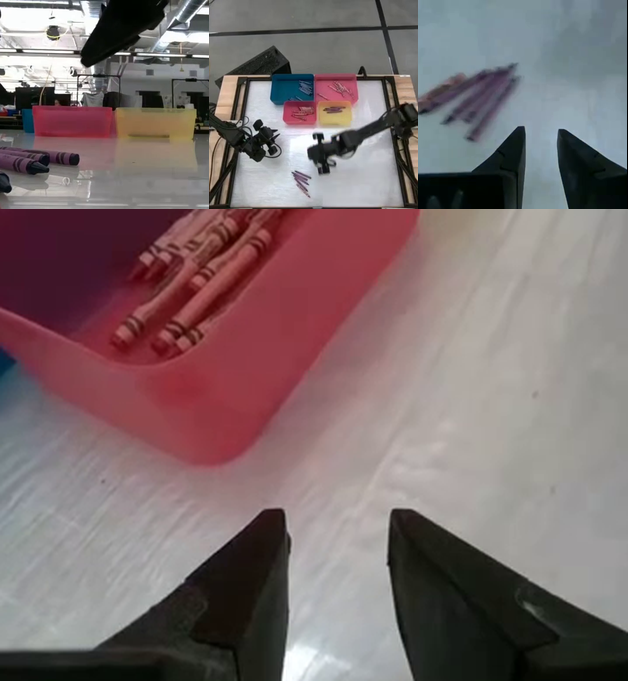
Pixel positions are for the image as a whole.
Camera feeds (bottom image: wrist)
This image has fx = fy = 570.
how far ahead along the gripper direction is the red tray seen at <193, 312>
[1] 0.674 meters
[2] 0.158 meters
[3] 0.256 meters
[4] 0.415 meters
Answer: [2]
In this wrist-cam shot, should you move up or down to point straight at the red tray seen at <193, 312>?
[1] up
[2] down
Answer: [1]
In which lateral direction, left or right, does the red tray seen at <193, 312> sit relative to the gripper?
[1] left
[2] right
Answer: [1]
